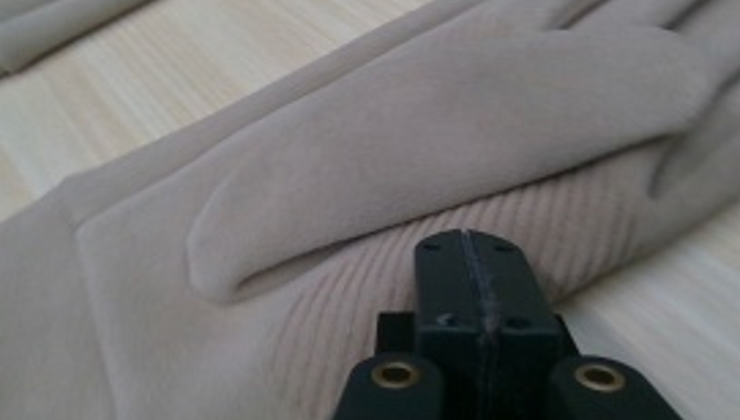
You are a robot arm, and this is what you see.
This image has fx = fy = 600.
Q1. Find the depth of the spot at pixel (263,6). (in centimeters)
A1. 17.6 centimeters from the camera.

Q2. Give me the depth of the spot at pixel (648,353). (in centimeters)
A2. The spot at pixel (648,353) sits about 11.1 centimeters away.

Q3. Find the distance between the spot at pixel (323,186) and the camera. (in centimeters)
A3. 11.1 centimeters, roughly.

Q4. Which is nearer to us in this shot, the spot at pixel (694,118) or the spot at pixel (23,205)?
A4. The spot at pixel (694,118) sits closer.

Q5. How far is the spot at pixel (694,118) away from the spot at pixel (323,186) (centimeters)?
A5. Somewhere around 6.7 centimeters.

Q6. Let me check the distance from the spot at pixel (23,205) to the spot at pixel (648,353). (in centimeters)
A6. Somewhere around 15.3 centimeters.

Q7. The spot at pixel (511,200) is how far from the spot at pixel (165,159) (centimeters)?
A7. Straight line: 8.7 centimeters.

